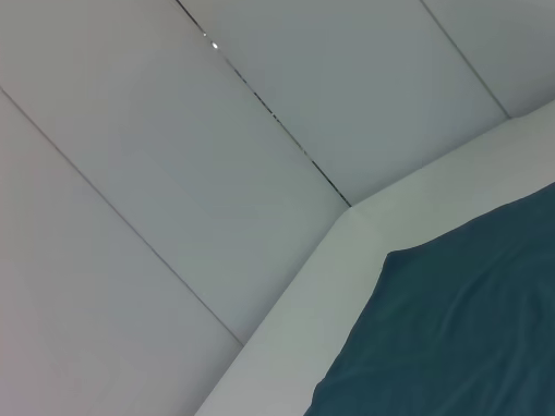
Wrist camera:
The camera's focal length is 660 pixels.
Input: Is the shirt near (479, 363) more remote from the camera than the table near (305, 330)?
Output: No
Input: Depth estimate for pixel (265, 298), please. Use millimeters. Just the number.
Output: 1159
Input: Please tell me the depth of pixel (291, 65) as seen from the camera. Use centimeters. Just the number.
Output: 116.4
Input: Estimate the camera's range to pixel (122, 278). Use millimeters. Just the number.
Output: 1026
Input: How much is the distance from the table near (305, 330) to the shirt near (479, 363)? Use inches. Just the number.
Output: 15.6
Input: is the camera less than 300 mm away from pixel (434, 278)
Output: No
